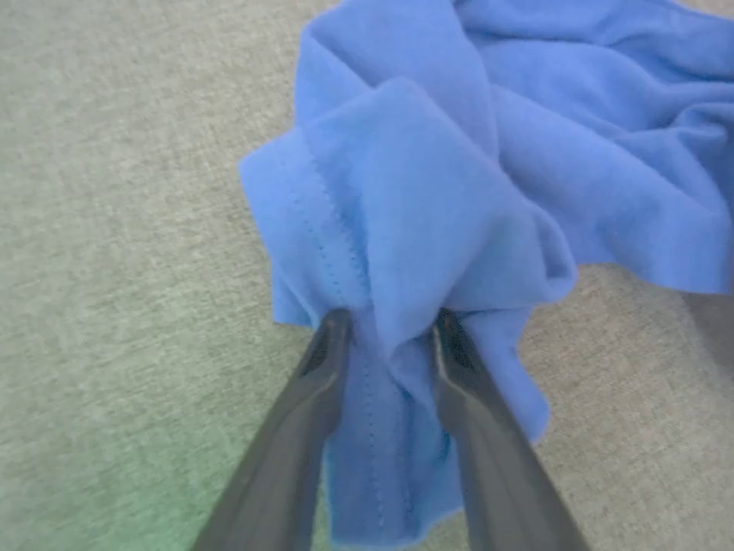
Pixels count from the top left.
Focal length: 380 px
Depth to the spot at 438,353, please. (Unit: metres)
0.078
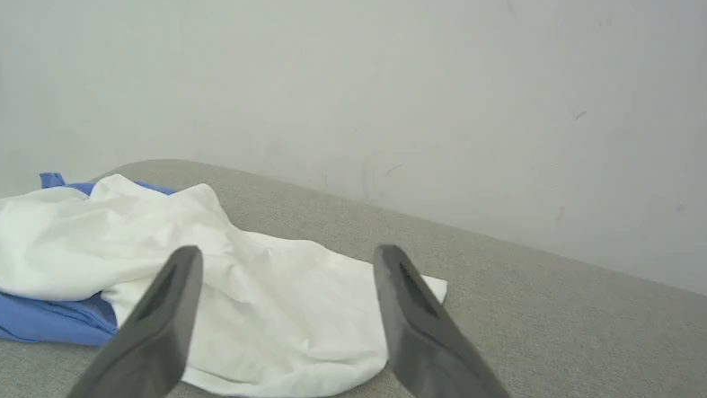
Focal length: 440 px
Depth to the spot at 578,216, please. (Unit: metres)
0.614
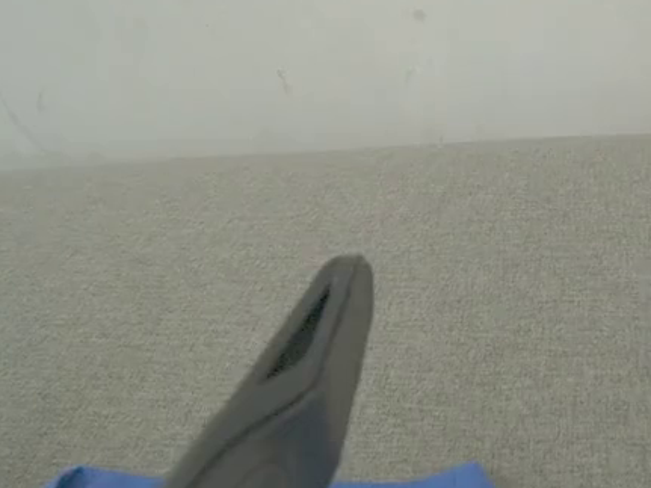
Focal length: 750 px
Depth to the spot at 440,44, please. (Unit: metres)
0.562
